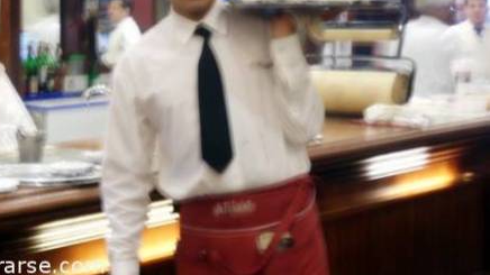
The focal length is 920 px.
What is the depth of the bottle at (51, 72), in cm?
629.9
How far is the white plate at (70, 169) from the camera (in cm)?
266.6
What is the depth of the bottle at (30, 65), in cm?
614.8
